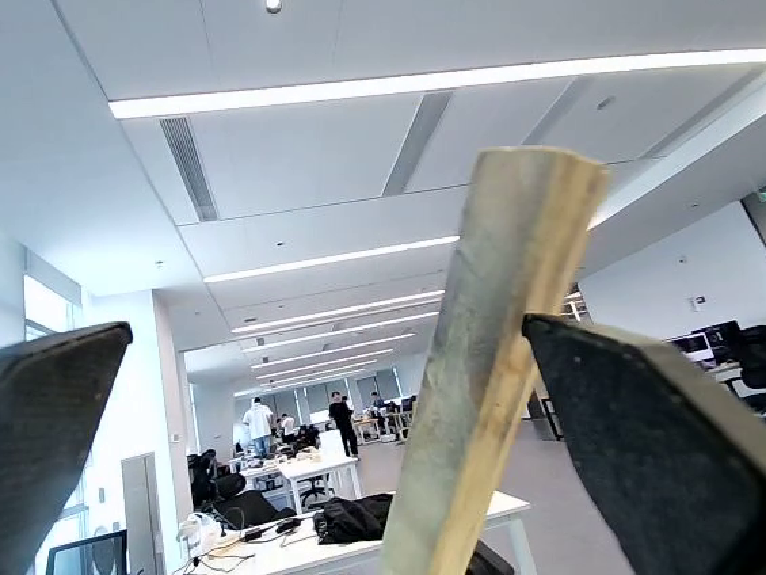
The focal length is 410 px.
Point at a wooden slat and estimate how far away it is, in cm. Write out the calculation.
Location: (534, 195)
Edges: (432, 347), (533, 381)
Size in pixels = √((533 - 432)² + (381 - 347)²) = 107 px
Physical size ≈ 2.9 cm
Depth = focal length × physical size / size in pixels = 410 × 2.9 / 107 = 11.1 cm
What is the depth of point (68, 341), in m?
0.08
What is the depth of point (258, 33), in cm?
160.5
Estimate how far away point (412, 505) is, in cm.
13.4
